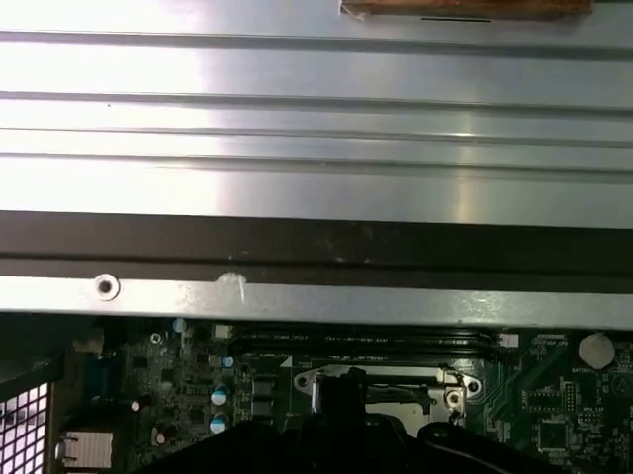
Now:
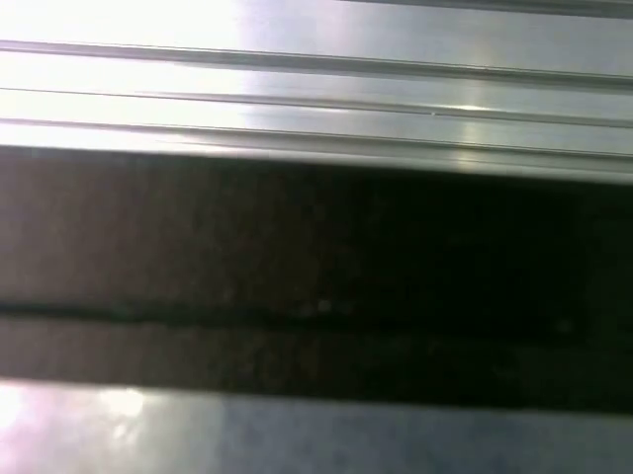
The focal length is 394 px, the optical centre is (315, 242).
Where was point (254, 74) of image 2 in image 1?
[336, 116]
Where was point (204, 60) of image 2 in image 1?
[297, 107]
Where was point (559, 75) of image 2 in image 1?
[574, 110]
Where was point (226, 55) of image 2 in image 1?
[314, 102]
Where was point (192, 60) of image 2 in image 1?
[287, 107]
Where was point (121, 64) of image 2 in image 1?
[231, 111]
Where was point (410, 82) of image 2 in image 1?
[459, 119]
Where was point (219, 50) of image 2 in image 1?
[308, 99]
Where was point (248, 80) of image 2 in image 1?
[332, 121]
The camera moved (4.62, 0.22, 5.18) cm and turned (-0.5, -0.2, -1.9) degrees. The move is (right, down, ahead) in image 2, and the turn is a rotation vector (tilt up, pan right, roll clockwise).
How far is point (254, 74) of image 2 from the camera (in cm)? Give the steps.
Same point in image 1: (336, 116)
Lens distortion: small
Without the rotation = (336, 116) rotated by (0.5, 0.2, 1.9) degrees = (342, 113)
Disparity in x = 342 - 254 = 88 px
Pixels from centre = 342 - 315 = 27 px
Depth = (focal length * move right - pixels from centre * move ahead) / disparity = (394 * 4.62 - 27 * 5.18) / 88 = (1820.28 - 139.86) / 88 = 1680.42 / 88 = 19.1 cm
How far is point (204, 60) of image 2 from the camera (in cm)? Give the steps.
Same point in image 1: (297, 107)
Lens distortion: small
Without the rotation = (297, 107) rotated by (0.5, 0.2, 1.9) degrees = (303, 103)
Disparity in x = 303 - 204 = 99 px
Pixels from centre = 303 - 315 = -12 px
Depth = (focal length * move right - pixels from centre * move ahead) / disparity = (394 * 4.62 - (-12) * 5.18) / 99 = (1820.28 - (-62.16)) / 99 = 1882.44 / 99 = 19.0 cm
